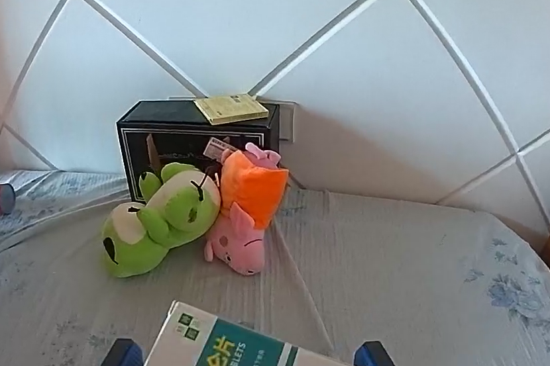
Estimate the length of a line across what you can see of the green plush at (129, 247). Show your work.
True span ≈ 10.6 cm
Edge pixels: (109, 215), (145, 272)
Span in the image = √((145 − 109)² + (272 − 215)²) = 67 px
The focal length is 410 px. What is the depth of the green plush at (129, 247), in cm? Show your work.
Distance = focal length × true span ÷ span in the image = 410 × 10.6 ÷ 67 = 64.9 cm
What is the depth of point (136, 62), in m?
0.742
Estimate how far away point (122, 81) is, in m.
0.774
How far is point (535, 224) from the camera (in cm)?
77.7
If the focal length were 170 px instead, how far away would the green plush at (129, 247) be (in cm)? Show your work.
Distance = focal length × true span ÷ span in the image = 170 × 10.6 ÷ 67 = 26.9 cm
